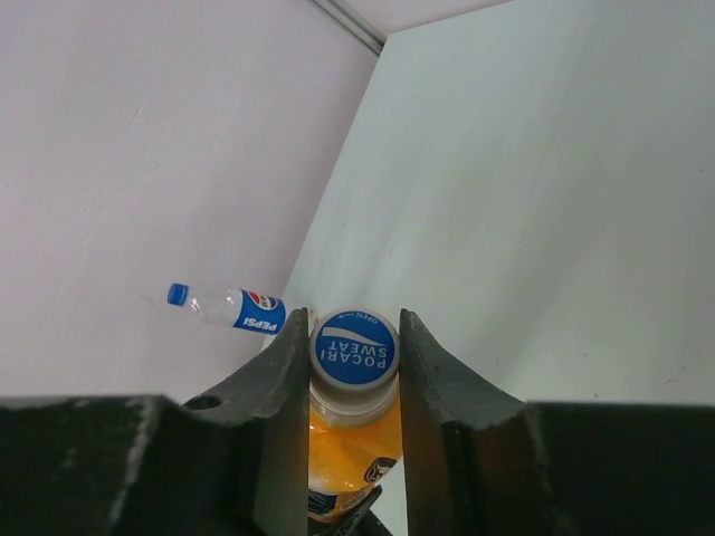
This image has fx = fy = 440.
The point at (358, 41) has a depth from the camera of 87 centimeters.
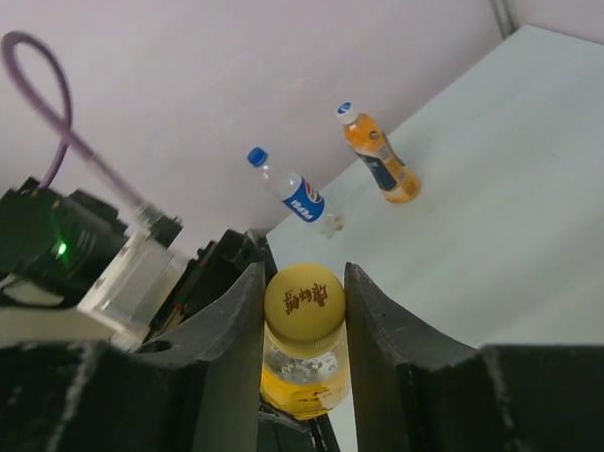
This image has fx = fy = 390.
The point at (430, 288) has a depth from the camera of 59 centimeters.
